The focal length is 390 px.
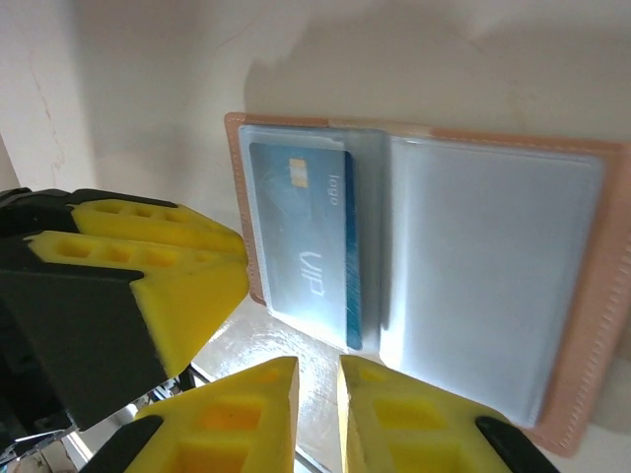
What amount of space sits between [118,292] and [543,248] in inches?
4.62

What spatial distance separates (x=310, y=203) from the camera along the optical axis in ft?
0.493

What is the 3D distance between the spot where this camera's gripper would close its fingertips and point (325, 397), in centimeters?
14.0

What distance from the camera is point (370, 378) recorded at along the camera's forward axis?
7.9 centimetres

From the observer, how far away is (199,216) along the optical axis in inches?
6.23

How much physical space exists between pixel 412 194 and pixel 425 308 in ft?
0.138

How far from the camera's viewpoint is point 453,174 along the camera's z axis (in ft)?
0.376

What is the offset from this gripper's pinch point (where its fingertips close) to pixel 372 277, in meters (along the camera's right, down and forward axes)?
(0.021, -0.018, 0.053)

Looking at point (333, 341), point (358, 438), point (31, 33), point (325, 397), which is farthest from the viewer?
point (31, 33)

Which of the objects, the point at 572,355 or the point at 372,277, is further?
the point at 372,277

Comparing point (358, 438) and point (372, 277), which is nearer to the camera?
point (358, 438)

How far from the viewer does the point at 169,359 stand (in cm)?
11.8

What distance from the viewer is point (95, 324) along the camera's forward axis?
0.108m

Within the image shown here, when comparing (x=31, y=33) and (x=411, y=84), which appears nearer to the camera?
(x=411, y=84)

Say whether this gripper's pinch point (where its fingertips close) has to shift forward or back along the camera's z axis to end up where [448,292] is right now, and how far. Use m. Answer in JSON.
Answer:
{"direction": "forward", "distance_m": 0.035}

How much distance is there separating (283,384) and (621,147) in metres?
0.098

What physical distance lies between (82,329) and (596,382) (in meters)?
0.147

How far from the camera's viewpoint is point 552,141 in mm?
103

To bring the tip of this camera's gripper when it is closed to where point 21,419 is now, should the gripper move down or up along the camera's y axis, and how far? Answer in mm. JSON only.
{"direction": "down", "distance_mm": 24}

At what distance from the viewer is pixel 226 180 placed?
20.7cm

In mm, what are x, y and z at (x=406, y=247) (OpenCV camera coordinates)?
(32, 4, 133)

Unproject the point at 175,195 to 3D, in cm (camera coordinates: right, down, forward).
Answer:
(-9.0, -2.6, 25.0)

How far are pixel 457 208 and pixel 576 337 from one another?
4.9 cm

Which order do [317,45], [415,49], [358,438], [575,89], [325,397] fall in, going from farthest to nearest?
[325,397] → [317,45] → [415,49] → [575,89] → [358,438]

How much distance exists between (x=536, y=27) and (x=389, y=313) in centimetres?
10.2

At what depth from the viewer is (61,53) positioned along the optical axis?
284 millimetres

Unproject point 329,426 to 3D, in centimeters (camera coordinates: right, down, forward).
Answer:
(1.0, 11.3, 22.9)
